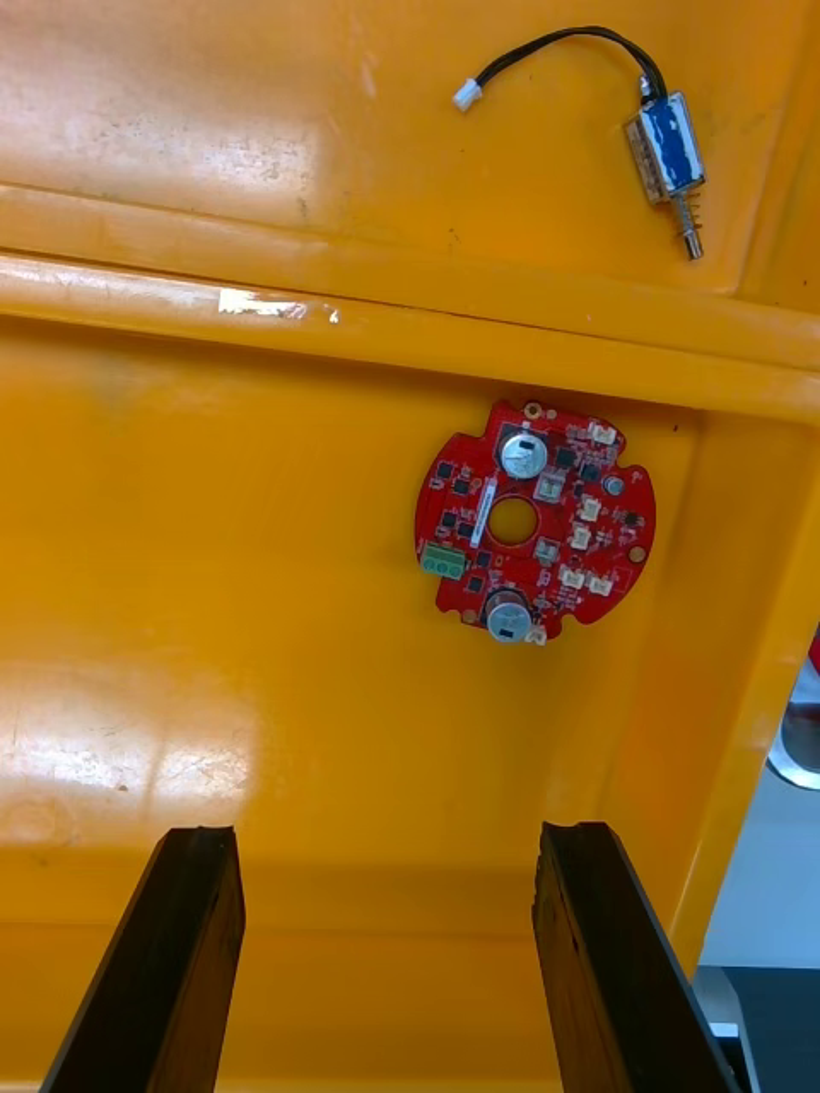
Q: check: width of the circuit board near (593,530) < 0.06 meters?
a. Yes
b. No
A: b.
